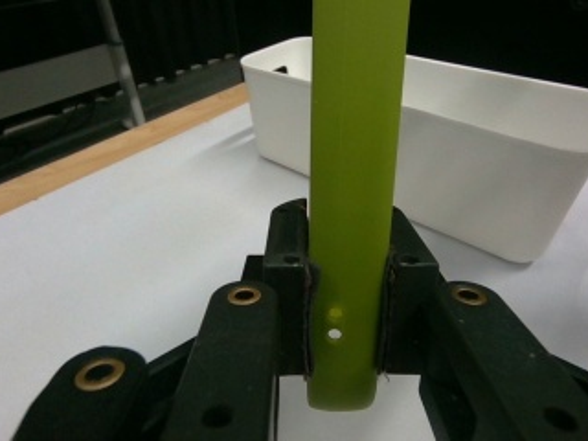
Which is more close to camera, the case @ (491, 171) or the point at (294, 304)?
the point at (294, 304)
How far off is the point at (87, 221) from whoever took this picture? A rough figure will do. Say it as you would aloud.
three hundred thirty-six millimetres
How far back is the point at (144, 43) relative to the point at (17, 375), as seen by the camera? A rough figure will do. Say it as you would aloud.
one thousand nine hundred twenty-three millimetres
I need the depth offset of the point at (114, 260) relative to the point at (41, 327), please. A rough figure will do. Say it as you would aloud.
forty-six millimetres
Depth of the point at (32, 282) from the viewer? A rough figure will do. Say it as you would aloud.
two hundred eighty-three millimetres
